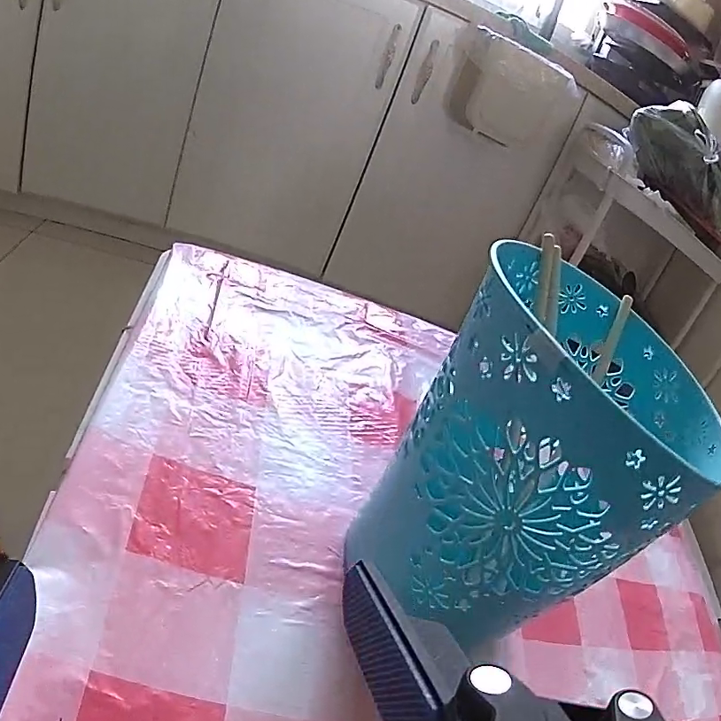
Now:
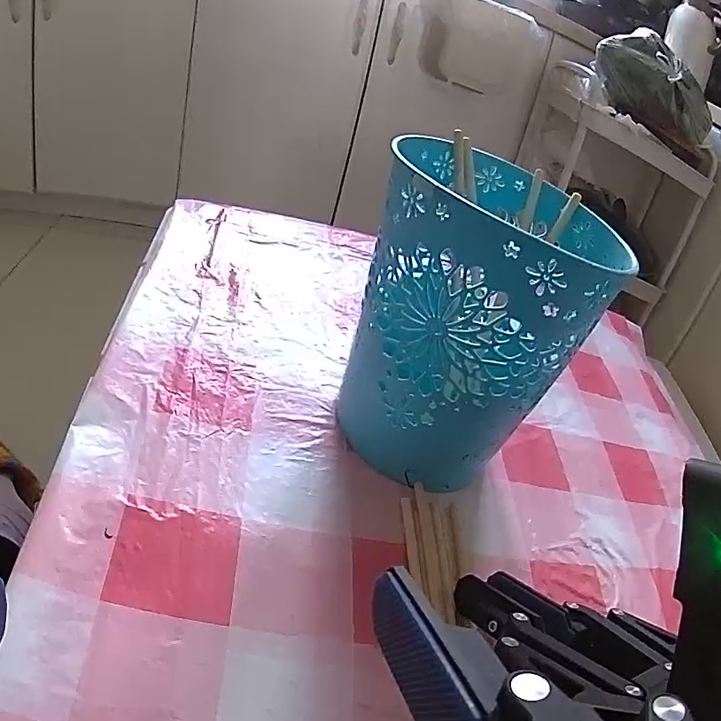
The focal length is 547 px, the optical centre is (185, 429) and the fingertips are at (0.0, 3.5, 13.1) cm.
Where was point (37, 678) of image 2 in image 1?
out of view
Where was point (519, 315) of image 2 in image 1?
[614, 527]
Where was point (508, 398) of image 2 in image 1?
[563, 593]
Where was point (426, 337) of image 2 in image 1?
[491, 527]
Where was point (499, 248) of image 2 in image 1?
[621, 454]
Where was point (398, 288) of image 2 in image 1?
[467, 460]
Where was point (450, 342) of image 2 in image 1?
[520, 540]
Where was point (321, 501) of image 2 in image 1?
[320, 681]
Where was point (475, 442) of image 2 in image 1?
[506, 621]
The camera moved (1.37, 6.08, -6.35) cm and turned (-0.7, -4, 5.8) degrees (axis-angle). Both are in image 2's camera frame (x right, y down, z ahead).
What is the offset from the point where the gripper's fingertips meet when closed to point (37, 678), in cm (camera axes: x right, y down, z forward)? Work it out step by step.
In image 1: out of view, so can't triangulate
Depth by eye ~ 18.9 cm
Right of the camera ~ -5.7 cm
Down from the camera ~ 9.6 cm
Offset = (right, down, depth) - fingertips = (-5.7, 9.6, 18.9) - (0.0, 3.5, 13.1) = (-5.7, 6.1, 5.8) cm
Between the fingers? no
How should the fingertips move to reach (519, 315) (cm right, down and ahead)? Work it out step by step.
In image 1: (614, 527)
Lens distortion: too large to triangulate
Depth by eye ~ 18.6 cm
Right of the camera ~ 13.4 cm
Down from the camera ~ -4.5 cm
Offset = (right, down, depth) - fingertips = (13.4, -4.5, 18.6) - (0.0, 3.5, 13.1) = (13.4, -8.0, 5.5) cm
Between the fingers? no
